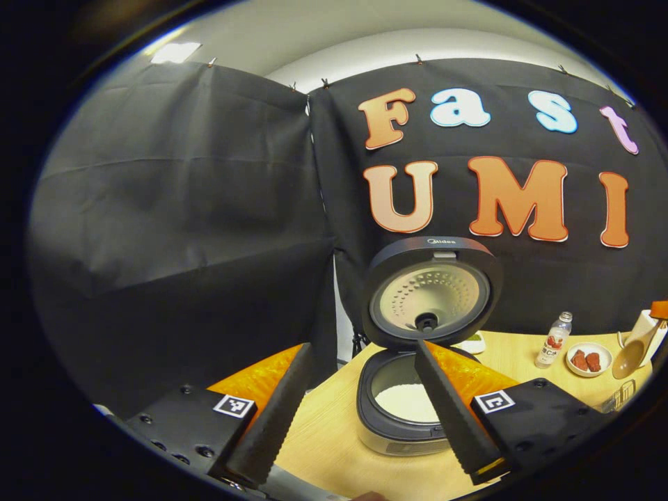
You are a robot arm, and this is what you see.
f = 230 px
How far does pixel [436, 229] lie from the point of view of this shot (mm)? No need to be exact. Number only.
Answer: 745
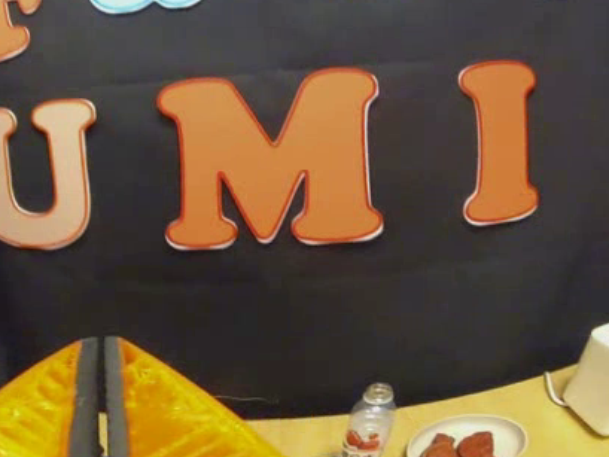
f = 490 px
How far does pixel [158, 179] lie from the point of view of this shot (mm)? No need to be exact. Number only.
Answer: 757
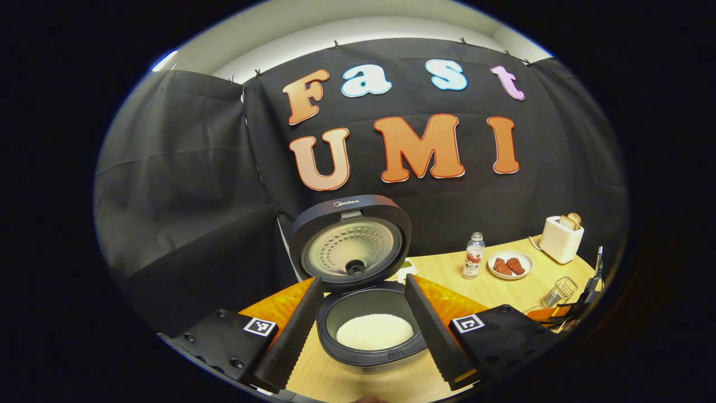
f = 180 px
How far does the rice cooker at [363, 314] lie from the point of view of this shot (mm)? No need to be exact. Number only.
Answer: 396
